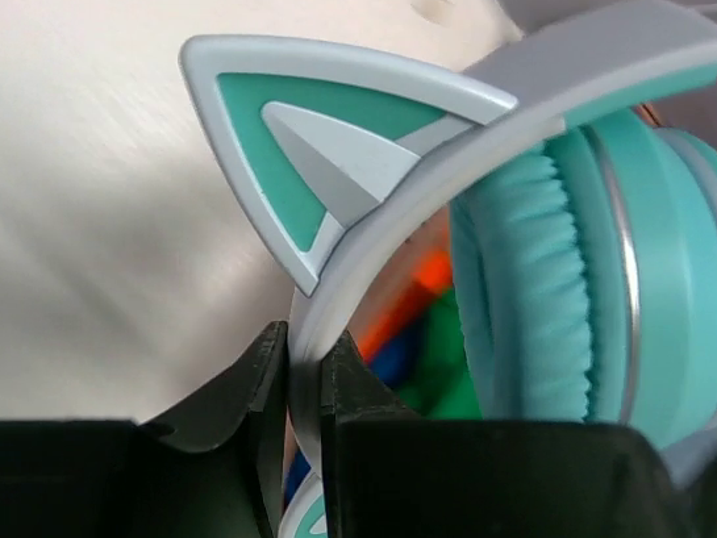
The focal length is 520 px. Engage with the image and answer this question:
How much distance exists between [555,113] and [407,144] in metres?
0.028

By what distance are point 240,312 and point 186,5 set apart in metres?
0.215

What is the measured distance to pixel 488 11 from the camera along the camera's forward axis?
0.471 metres

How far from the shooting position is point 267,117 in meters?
0.100

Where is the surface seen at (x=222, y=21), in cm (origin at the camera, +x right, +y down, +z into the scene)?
(-9.4, -17.1, 35.3)

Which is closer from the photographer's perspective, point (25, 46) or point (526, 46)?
point (526, 46)

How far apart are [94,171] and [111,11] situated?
10.2cm

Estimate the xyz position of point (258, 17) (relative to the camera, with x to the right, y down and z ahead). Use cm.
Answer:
(-7.1, -17.9, 36.5)

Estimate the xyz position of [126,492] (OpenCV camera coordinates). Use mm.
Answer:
(-18, 18, 39)

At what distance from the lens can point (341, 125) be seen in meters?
0.101

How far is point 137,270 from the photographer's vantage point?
0.343 metres

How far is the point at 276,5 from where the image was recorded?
371mm

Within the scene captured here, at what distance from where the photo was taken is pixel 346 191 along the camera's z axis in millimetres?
108

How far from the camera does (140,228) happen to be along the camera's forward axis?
1.119 feet

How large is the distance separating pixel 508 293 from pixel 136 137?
0.298 meters

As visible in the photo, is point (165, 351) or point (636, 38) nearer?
point (636, 38)

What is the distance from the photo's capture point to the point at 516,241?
0.113 metres

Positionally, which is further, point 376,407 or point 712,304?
point 712,304

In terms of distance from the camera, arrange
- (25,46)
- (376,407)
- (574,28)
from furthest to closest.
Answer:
(25,46) > (574,28) > (376,407)

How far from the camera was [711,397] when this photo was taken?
0.116 m

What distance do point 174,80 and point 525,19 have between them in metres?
0.322

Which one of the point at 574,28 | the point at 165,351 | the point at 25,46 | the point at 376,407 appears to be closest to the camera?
the point at 376,407
